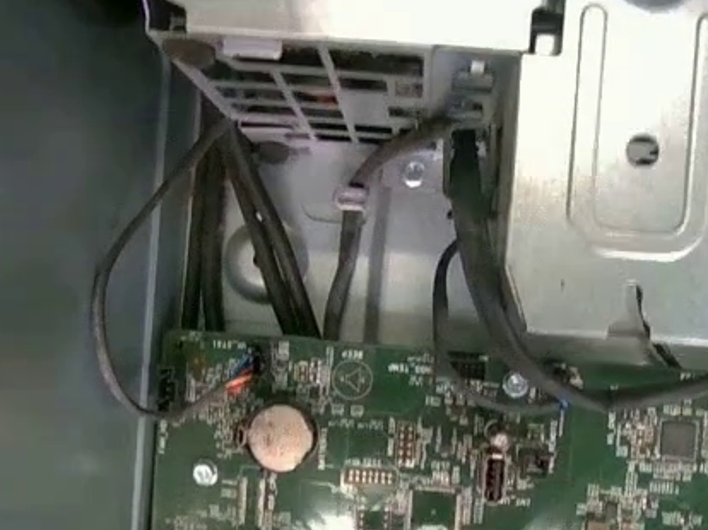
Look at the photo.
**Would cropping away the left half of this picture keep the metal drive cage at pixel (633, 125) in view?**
Yes.

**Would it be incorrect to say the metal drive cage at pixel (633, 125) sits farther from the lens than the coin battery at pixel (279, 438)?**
Yes.

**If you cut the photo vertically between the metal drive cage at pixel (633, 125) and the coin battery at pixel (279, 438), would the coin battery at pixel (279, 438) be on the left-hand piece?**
Yes.

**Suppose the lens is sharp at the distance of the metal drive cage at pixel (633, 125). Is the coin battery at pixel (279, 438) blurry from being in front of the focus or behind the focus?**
Behind the focus.

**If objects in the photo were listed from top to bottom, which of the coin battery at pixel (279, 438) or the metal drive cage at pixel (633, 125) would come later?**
The coin battery.

